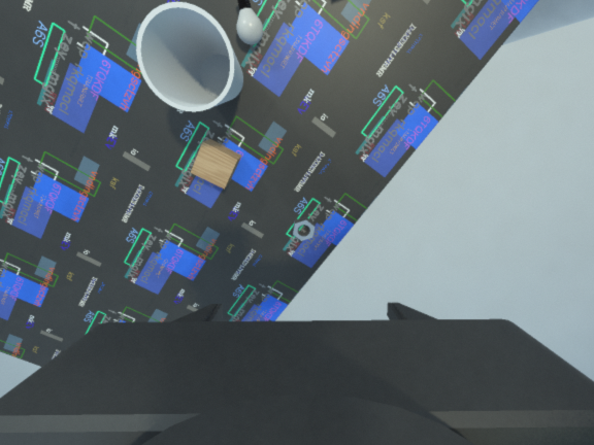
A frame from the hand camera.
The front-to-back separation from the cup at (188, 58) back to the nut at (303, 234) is 10.2 cm.
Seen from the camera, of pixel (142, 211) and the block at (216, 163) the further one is pixel (142, 211).
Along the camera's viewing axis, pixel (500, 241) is 126.1 cm out.
